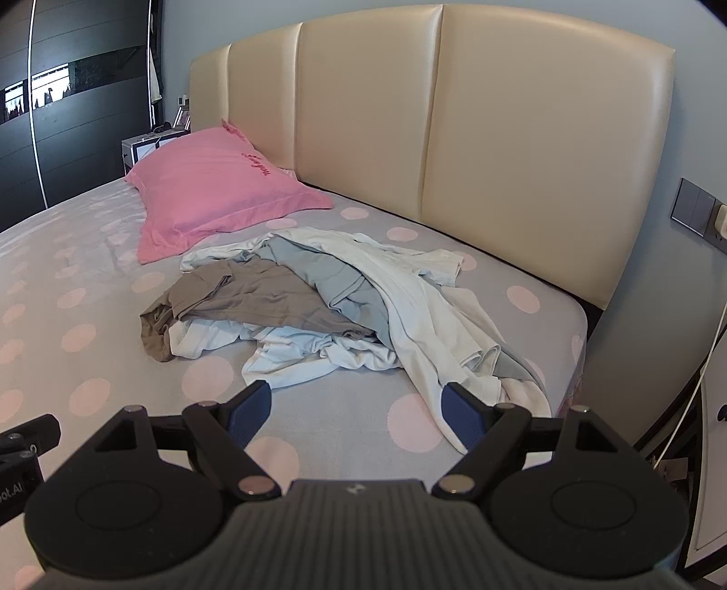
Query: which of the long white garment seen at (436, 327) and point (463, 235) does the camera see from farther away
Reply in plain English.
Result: Comparing the long white garment seen at (436, 327) with point (463, 235), the object at greater depth is point (463, 235).
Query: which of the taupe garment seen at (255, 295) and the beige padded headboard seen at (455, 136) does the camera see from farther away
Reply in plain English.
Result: Comparing the taupe garment seen at (255, 295) with the beige padded headboard seen at (455, 136), the object at greater depth is the beige padded headboard.
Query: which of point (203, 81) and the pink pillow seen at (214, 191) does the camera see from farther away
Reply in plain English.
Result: Comparing point (203, 81) with the pink pillow seen at (214, 191), the object at greater depth is point (203, 81).
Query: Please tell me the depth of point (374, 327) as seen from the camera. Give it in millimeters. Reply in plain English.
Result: In camera coordinates, point (374, 327) has a depth of 417 mm.
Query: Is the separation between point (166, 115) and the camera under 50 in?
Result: no
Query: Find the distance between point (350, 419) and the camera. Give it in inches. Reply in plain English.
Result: The camera is separated from point (350, 419) by 14.8 in.
